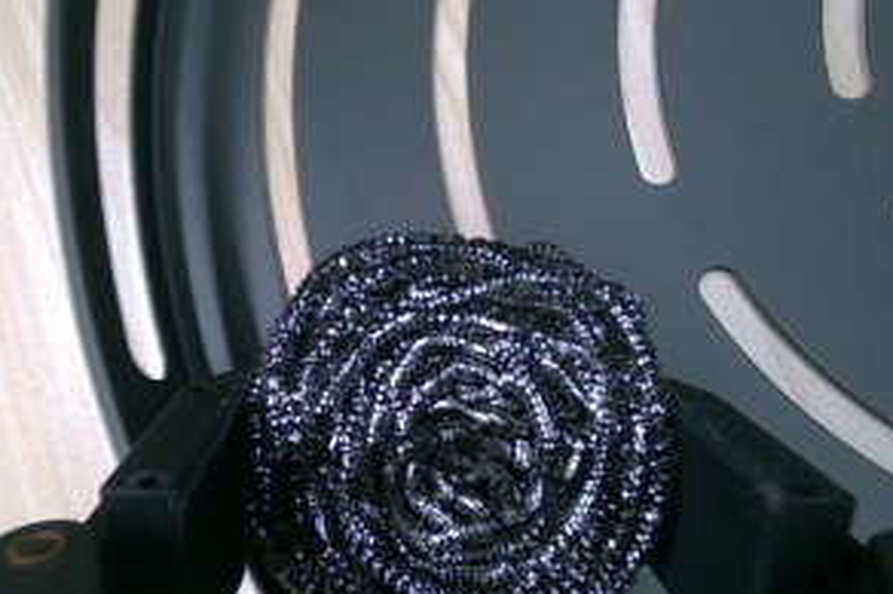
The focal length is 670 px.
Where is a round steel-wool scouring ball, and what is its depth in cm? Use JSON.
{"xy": [463, 439], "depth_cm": 6.5}
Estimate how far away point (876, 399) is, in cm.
12.8
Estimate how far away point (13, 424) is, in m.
0.159
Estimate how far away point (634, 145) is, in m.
0.140
